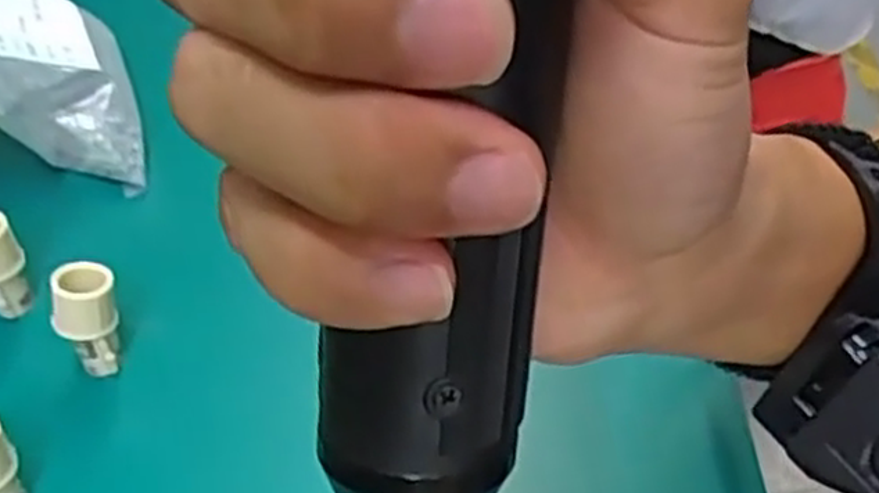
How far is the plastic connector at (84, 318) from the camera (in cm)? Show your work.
Opposite edges: (90, 260), (95, 377)
Real span ≈ 4.0 cm
Apparent span = √((95 - 90)² + (377 - 260)²) = 117 px
Focal length ≈ 1010 px
Distance from the camera = focal length · real span / apparent span = 1010 · 4.0 / 117 = 34.5 cm
